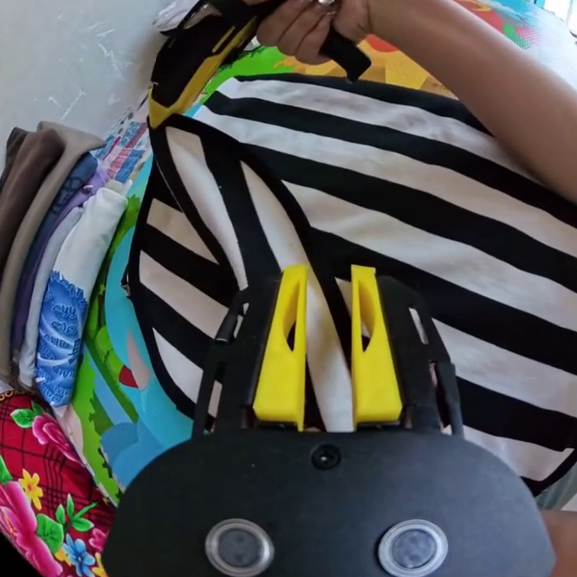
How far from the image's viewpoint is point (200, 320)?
25.0 cm

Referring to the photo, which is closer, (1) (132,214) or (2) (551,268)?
(2) (551,268)

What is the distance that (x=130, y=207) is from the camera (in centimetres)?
37.1

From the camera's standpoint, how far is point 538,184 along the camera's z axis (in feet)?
0.44

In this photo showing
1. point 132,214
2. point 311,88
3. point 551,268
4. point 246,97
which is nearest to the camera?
point 551,268

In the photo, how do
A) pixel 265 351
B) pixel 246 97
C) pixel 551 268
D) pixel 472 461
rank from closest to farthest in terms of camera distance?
pixel 472 461, pixel 265 351, pixel 551 268, pixel 246 97

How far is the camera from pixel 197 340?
24.6 centimetres

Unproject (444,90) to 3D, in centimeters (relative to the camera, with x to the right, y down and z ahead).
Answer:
(18.5, -24.7, 19.6)

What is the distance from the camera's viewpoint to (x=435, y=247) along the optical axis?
0.17 meters

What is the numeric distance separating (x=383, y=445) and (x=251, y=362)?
4.7 centimetres

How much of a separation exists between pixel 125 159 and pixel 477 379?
70.9 cm

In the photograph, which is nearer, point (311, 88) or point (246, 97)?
point (311, 88)

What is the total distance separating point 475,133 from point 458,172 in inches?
2.30

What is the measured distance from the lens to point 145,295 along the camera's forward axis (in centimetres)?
28.0

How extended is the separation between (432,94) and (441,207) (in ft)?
0.50

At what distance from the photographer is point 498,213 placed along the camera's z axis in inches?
6.03

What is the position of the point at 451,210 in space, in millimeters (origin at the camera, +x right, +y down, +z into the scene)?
(141, -66, 172)

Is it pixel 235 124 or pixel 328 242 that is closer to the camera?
pixel 328 242

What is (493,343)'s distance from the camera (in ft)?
0.47

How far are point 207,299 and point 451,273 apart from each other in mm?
233

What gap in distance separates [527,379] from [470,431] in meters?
0.06

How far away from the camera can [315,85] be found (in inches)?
9.66

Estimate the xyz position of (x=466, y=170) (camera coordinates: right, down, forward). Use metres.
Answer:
(0.164, -0.110, 0.169)
